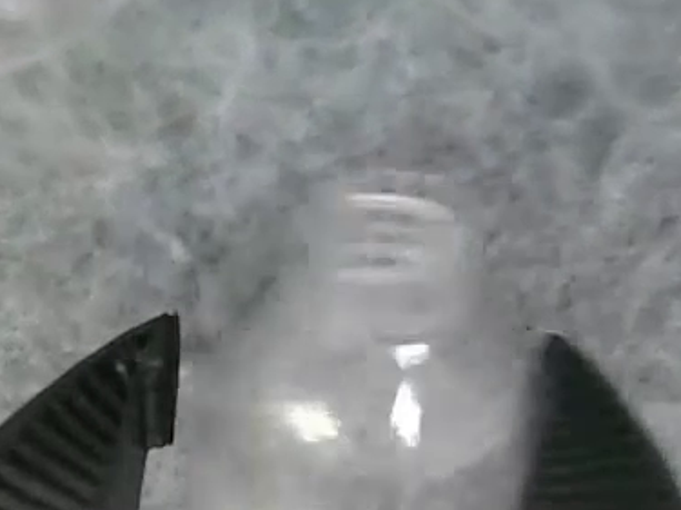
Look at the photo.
Work out how far the surface at <20, 478> is from the camera's viewpoint. In centimetres, please.
~9.2 centimetres

Which has the larger distance to the camera, the surface at <324, 82> or the surface at <416, 494>?
the surface at <416, 494>

Checking: how far is the surface at <442, 420> from the surface at <231, 507> in centimetres?
~3.9 centimetres

How far from the camera would you say the surface at <184, 44> is in centimetres?
~10.9 centimetres

